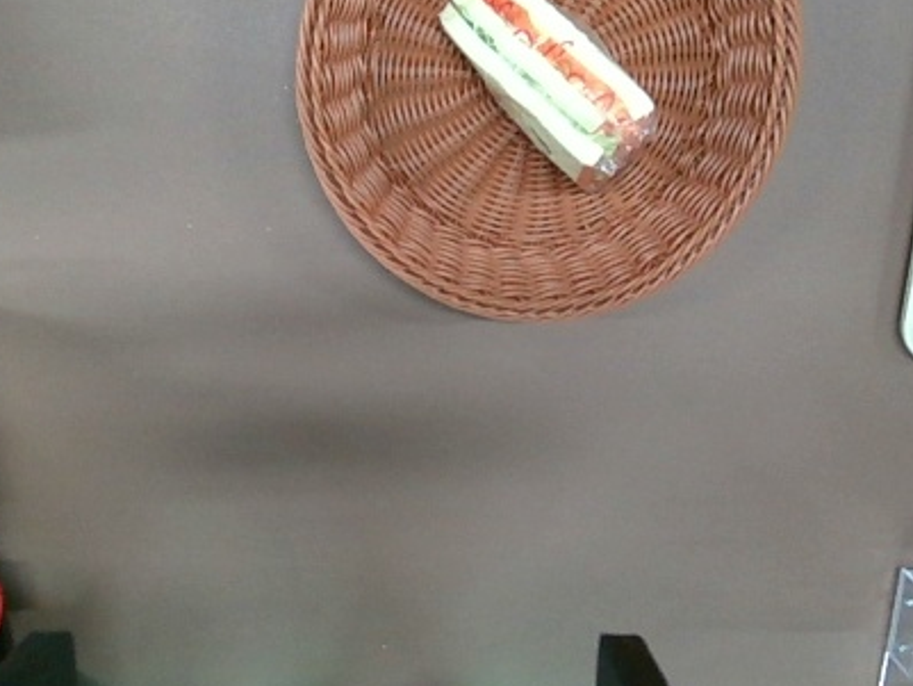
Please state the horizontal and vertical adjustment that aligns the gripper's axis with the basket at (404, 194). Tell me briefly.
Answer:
The gripper should go 0.4 inches right and 3.6 inches up.
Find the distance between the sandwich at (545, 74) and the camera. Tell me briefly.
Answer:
About 18.7 inches from the camera.
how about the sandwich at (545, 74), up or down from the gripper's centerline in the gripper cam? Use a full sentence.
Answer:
It has to go up to point at the sandwich at (545, 74).
